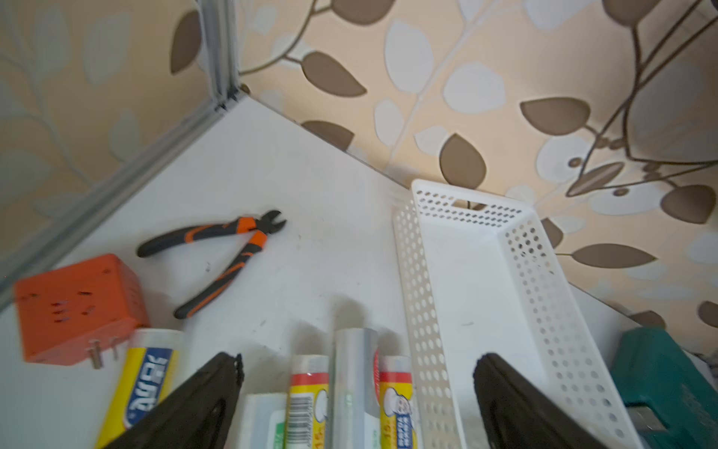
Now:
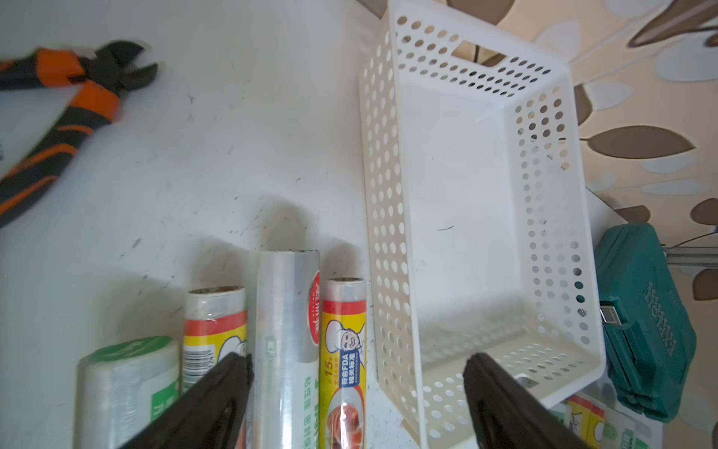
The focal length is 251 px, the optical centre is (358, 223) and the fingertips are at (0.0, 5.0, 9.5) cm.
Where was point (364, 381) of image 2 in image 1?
[415, 446]
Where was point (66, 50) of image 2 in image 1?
[250, 216]
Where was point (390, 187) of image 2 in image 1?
[421, 287]
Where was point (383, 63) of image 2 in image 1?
[410, 214]
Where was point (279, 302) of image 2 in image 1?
[352, 365]
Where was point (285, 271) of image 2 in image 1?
[356, 341]
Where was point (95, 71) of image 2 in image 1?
[260, 225]
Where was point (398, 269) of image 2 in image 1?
[434, 345]
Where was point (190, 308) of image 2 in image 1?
[296, 365]
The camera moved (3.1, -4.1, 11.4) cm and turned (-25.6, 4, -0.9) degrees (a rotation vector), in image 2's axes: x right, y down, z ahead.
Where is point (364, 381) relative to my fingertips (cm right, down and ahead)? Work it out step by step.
In image 1: (415, 446)
Lens distortion: small
With the camera's turn undone = (415, 446) rotated by (25.6, -4, 0.9) degrees = (384, 294)
Shift in y = 294 − 381 = -87 px
Pixels from centre = 294 − 223 = 71 px
Depth = (focal length × move down − pixels from centre × move ahead) / shift = (251 × (-4.1) − 71 × 11.4) / (-87) = (-1029.1 − 809.4) / (-87) = -1838.5 / (-87) = 21.1 cm
Right of the camera ≈ 0.5 cm
Down from the camera ≈ 12.4 cm
From the fingertips = (right, down, depth) − fingertips = (0.5, 12.4, 21.1) − (0.0, 5.0, 9.5) = (0.5, 7.4, 11.6) cm
Between the fingers? no
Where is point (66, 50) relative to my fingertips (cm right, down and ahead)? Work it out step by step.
In image 1: (250, 216)
Lens distortion: small
With the camera's turn undone = (250, 216) rotated by (25.6, -4, 0.9) degrees = (214, 89)
Shift in x = 214 − 66 = 148 px
Pixels from centre = 214 − 358 = -144 px
Depth = (focal length × move right − pixels from centre × move ahead) / shift = (251 × 3.1 − (-144) × 11.4) / 148 = (778.1 − (-1641.6)) / 148 = 2419.7 / 148 = 16.3 cm
Right of the camera ≈ -19.1 cm
Down from the camera ≈ -10.5 cm
From the fingertips = (right, down, depth) − fingertips = (-19.1, -10.5, 16.3) − (0.0, 5.0, 9.5) = (-19.1, -15.5, 6.8) cm
Between the fingers? no
